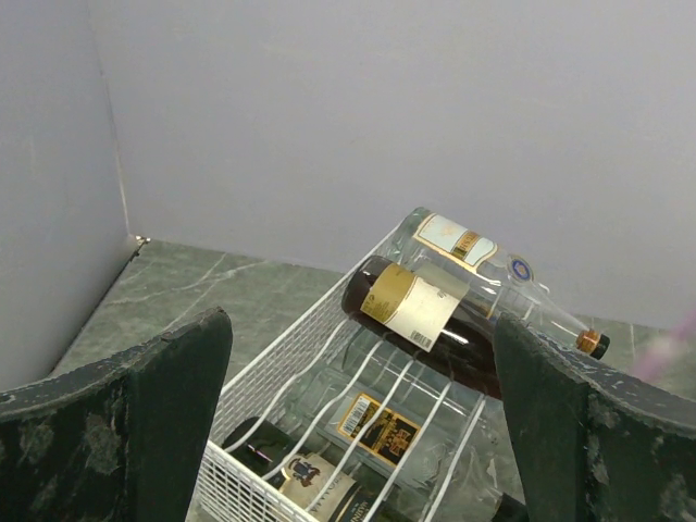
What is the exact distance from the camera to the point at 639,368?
2.184ft

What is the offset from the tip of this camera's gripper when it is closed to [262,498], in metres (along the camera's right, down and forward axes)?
(-0.067, 0.158, 0.202)

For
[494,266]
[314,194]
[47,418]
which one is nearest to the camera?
[47,418]

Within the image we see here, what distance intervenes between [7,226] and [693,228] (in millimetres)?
829

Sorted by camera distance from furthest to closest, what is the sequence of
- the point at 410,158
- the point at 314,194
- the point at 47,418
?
the point at 314,194
the point at 410,158
the point at 47,418

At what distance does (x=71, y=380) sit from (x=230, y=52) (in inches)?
21.69

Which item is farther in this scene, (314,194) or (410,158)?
(314,194)

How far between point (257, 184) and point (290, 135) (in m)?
0.092

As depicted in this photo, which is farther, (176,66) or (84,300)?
(84,300)

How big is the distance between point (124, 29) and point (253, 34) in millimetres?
154

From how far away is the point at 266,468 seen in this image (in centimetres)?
40.6

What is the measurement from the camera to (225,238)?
0.729 metres

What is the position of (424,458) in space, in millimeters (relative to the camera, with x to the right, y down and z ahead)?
(87, 221, 519)

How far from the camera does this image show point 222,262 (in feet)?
2.350

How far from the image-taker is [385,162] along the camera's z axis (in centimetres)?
62.3

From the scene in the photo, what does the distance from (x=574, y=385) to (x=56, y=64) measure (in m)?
0.593

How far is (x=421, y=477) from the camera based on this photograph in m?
0.501

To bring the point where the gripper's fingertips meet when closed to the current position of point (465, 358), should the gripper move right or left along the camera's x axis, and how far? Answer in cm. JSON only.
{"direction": "right", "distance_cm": 11.4}

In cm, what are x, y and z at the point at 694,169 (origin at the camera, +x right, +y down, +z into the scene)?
(44.7, -11.9, 57.0)

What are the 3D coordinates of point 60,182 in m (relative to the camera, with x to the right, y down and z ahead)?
(-0.324, -0.089, 0.550)

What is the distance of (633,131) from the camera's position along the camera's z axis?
55.3 cm

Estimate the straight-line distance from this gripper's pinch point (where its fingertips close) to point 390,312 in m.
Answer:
0.324

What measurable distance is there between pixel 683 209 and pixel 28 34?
78.6 cm

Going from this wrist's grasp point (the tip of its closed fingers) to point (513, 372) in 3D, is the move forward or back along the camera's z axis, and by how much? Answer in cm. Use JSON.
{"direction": "back", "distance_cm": 2.7}

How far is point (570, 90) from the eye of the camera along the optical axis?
0.535 metres

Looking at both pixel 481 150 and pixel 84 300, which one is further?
pixel 84 300

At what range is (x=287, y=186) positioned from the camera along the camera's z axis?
66.3 centimetres
